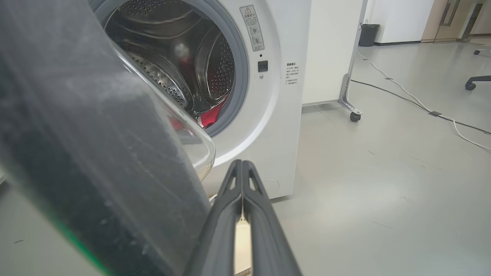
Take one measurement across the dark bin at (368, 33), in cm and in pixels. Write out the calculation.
Real size ≈ 31.0 cm
Endpoints: (367, 46), (370, 24)
Size in the image = √((370 - 367)² + (46 - 24)²) = 22 px
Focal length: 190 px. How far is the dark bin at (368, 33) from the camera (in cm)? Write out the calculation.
Distance = focal length × real size / size in the image = 190 × 31.0 / 22 = 267.7 cm
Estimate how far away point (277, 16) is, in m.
0.34
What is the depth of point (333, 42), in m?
0.98
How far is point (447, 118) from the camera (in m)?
1.08
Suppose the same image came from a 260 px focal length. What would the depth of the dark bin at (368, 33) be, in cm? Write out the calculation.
Distance = focal length × real size / size in the image = 260 × 31.0 / 22 = 366.4 cm
